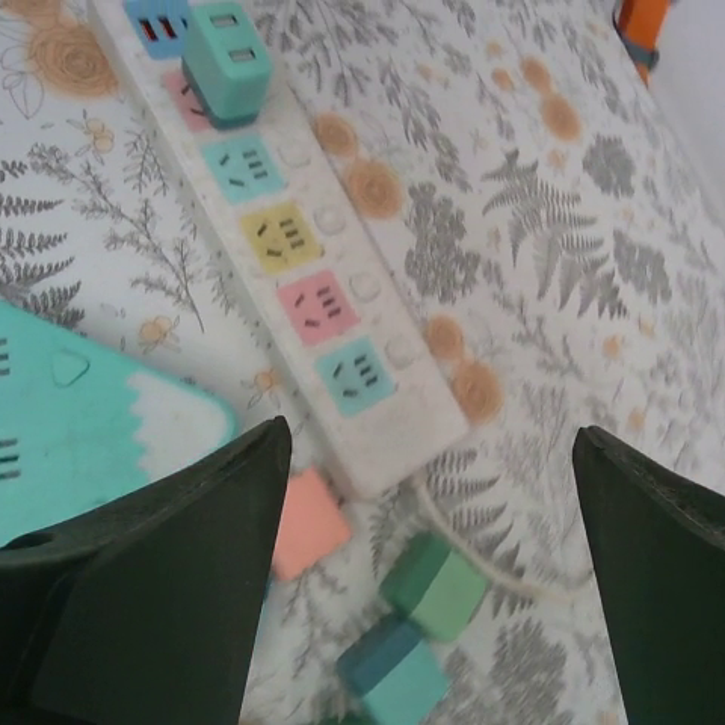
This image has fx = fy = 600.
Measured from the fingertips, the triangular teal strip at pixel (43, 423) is 18.4 cm away.
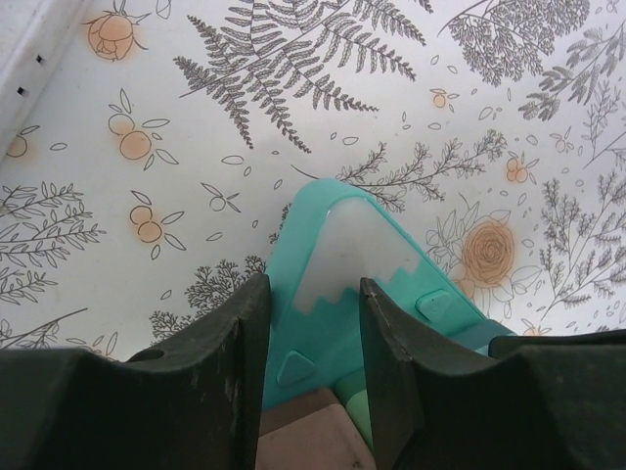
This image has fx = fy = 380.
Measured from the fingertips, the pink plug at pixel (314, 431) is 5.2 cm away.
